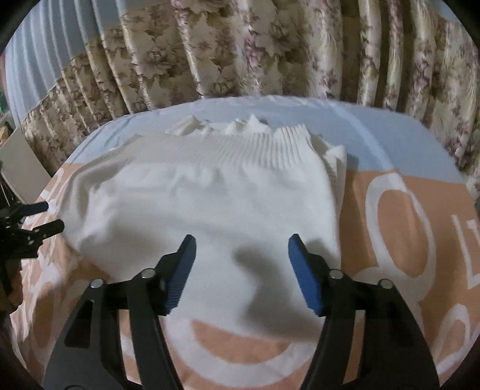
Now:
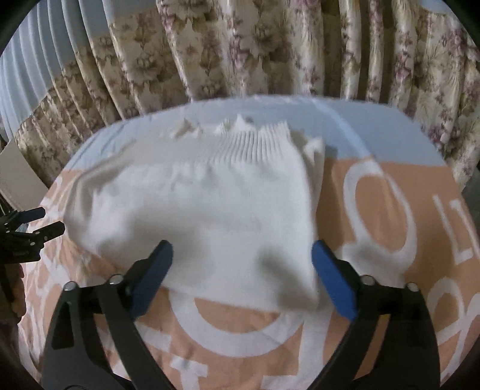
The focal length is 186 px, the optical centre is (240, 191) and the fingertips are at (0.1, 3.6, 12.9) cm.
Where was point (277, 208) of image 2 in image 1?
[293, 222]
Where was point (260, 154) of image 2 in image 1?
[275, 159]
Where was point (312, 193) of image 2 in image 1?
[334, 206]
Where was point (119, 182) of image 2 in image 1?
[117, 180]
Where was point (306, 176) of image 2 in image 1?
[327, 186]
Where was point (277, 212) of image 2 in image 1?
[294, 226]
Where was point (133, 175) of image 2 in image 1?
[132, 174]
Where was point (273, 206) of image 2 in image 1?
[290, 219]
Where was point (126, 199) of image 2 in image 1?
[123, 199]
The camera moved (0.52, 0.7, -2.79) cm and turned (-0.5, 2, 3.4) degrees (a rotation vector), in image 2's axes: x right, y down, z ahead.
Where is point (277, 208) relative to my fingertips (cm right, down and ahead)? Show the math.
Match in image 1: (293, 222)
Lens distortion: too large to triangulate
Depth by eye ≈ 18.6 cm
Right of the camera = (x - centre x) * depth / focal length = (277 - 240) * 18.6 / 186 = 3.7 cm
Down from the camera = (y - centre y) * depth / focal length = (208 - 191) * 18.6 / 186 = 1.7 cm
From the fingertips = (right, down, depth) - fingertips = (3.7, 1.7, 18.6) - (0.1, 3.6, 12.9) = (3.6, -1.9, 5.7) cm
Between the fingers? no
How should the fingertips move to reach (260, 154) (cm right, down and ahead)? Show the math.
Match in image 1: (275, 159)
Lens distortion: small
With the camera's turn undone = (275, 159) rotated by (0.5, -2, -3.4) degrees = (266, 156)
Parallax in x = 266 - 260 = 6 px, too small to triangulate
Depth by eye ≈ 24.5 cm
Right of the camera = (x - centre x) * depth / focal length = (260 - 240) * 24.5 / 186 = 2.6 cm
Down from the camera = (y - centre y) * depth / focal length = (154 - 191) * 24.5 / 186 = -4.9 cm
From the fingertips = (right, down, depth) - fingertips = (2.6, -4.9, 24.5) - (0.1, 3.6, 12.9) = (2.5, -8.5, 11.6) cm
Between the fingers? no
